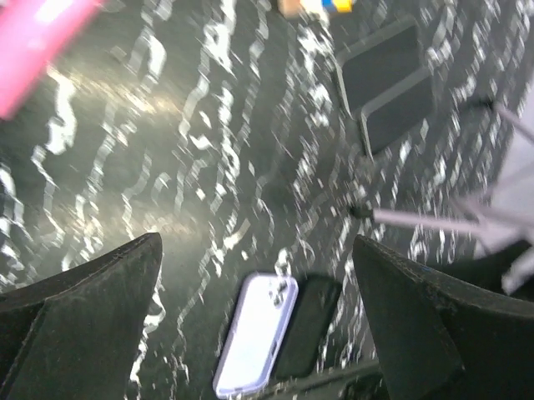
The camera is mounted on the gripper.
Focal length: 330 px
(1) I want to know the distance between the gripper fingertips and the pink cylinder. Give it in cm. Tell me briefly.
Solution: Roughly 17.9 centimeters.
